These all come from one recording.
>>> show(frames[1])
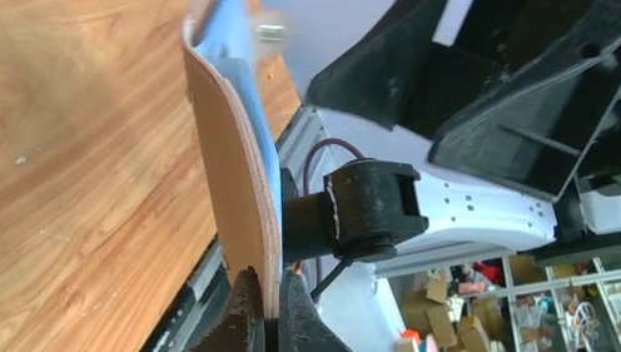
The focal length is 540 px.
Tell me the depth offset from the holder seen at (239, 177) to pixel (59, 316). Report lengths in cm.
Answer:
by 15.3 cm
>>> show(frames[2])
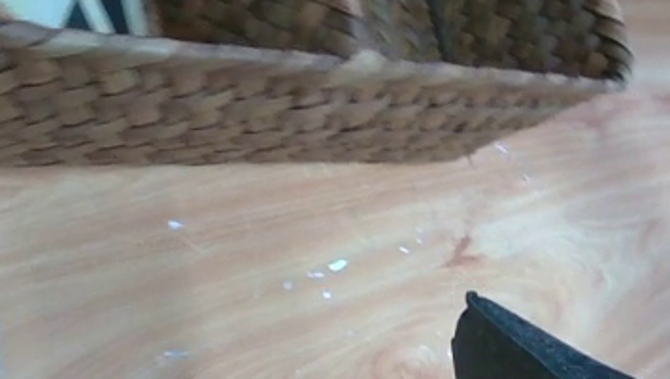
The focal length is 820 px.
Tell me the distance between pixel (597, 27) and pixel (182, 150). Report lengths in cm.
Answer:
Roughly 17.7 cm.
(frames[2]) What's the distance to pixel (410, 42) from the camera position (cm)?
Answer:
Approximately 36.0 cm.
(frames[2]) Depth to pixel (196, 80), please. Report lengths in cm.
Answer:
Looks like 18.1 cm.
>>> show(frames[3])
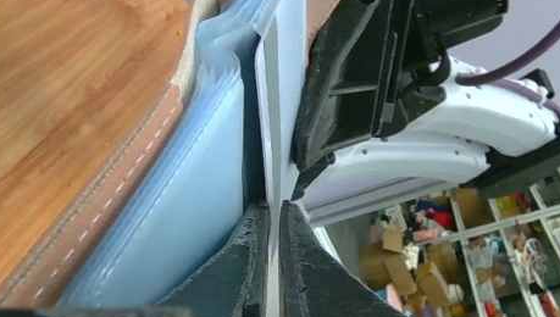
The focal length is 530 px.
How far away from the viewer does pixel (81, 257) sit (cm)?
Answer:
I'd estimate 7.8 cm.
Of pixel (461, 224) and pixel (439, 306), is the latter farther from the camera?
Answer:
No
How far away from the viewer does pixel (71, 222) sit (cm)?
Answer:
It's roughly 7.9 cm from the lens.
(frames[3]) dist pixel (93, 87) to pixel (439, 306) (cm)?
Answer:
Roughly 432.9 cm.
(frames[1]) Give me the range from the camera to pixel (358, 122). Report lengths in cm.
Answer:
Its depth is about 81.6 cm.
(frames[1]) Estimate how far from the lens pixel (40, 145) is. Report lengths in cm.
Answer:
Depth: 30.3 cm.
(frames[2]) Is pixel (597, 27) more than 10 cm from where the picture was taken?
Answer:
Yes
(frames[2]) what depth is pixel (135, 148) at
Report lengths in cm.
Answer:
Maybe 21.7 cm.
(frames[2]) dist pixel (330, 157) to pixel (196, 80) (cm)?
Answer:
Approximately 10.9 cm.
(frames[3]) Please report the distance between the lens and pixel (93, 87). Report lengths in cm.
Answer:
That's 45.1 cm.
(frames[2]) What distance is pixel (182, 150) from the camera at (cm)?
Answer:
It's roughly 22.8 cm from the lens.
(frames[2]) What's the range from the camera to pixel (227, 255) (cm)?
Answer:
It's roughly 25.9 cm from the lens.
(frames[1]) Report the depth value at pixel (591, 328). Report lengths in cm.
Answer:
Approximately 437.2 cm.
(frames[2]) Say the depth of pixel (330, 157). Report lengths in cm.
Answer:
Estimated at 28.5 cm.
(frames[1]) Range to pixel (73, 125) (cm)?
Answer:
Roughly 33.2 cm from the viewpoint.
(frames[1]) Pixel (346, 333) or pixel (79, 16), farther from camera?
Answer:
pixel (346, 333)
